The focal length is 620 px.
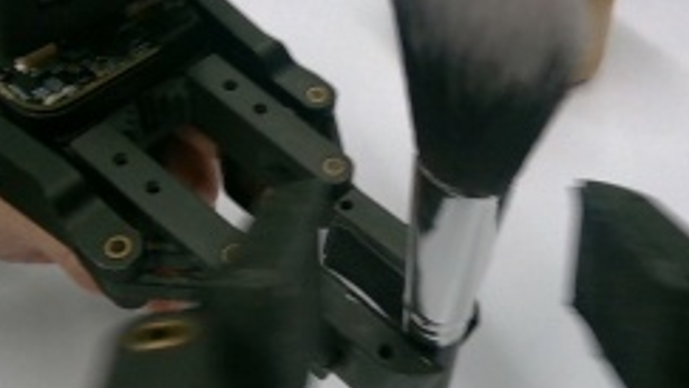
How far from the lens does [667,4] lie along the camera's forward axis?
0.35m

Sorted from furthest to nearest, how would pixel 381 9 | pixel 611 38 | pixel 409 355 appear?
1. pixel 381 9
2. pixel 611 38
3. pixel 409 355

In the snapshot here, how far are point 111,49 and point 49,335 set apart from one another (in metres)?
0.16

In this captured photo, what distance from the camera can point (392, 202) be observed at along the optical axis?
10.93 inches

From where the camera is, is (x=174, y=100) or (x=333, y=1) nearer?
(x=174, y=100)

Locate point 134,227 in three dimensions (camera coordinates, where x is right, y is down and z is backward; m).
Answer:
(-0.044, 0.007, -0.134)

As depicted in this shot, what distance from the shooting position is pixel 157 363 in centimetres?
6.6

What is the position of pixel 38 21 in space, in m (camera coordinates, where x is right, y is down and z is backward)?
(-0.059, -0.033, -0.124)

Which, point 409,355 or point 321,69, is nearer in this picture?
point 409,355

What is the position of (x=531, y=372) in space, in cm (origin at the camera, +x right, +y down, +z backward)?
(6.8, 6.5, -21.8)

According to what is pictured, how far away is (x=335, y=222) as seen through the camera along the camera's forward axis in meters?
0.14

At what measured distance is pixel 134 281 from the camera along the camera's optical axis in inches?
5.00

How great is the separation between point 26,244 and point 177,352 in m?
0.13

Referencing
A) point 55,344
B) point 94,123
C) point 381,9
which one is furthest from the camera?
point 381,9

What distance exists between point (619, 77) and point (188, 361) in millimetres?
306

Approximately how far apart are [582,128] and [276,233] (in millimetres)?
247

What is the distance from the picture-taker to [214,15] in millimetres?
157

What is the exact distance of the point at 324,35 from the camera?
1.203ft

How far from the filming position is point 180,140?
0.18 meters

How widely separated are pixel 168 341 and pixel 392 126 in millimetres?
249

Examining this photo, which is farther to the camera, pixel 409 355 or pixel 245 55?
pixel 245 55

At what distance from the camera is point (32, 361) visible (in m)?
0.25

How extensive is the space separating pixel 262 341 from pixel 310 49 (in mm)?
302
